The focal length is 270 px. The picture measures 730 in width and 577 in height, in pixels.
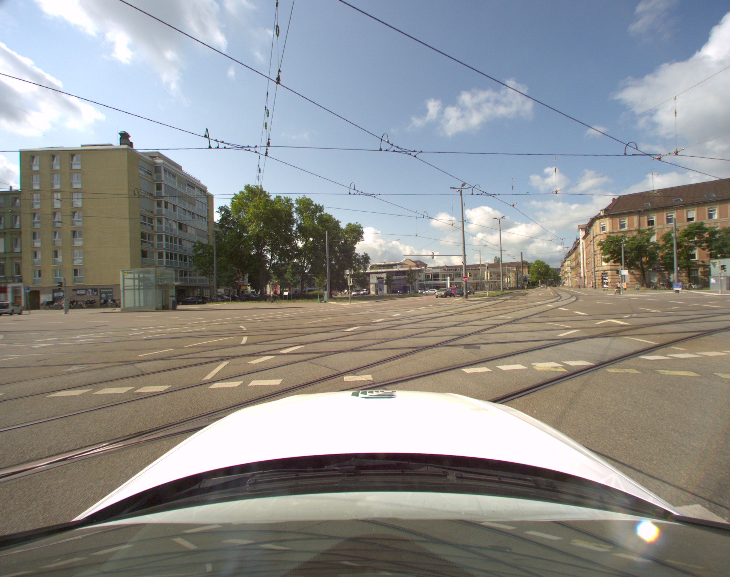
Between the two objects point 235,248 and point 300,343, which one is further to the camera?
point 235,248

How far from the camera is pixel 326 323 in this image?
13.1 m

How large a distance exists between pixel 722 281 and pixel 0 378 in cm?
6147

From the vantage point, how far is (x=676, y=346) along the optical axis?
20.3 ft

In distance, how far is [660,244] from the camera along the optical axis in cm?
4649

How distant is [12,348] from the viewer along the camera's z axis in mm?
9461

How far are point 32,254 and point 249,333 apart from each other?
175 ft

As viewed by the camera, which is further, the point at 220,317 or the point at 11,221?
the point at 11,221

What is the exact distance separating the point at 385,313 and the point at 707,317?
1408cm

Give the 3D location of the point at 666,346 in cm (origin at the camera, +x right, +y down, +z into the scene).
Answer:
(671, 134, 618)

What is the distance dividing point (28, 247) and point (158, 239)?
16461 millimetres

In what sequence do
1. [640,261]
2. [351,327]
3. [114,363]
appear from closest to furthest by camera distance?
[114,363], [351,327], [640,261]

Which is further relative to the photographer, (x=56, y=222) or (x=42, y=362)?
(x=56, y=222)

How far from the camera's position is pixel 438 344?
7.48 m

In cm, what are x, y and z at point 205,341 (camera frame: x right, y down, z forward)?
(-550, 181, 913)

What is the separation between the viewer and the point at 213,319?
17781 mm

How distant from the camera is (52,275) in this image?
39.8m

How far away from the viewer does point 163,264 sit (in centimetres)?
4430

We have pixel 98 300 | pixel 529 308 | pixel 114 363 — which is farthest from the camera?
pixel 98 300

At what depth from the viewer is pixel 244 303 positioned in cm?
3978

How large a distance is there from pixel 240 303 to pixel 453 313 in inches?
1373

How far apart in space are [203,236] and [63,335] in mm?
46506

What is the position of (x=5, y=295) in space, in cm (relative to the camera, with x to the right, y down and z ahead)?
(-5180, 116, 3879)
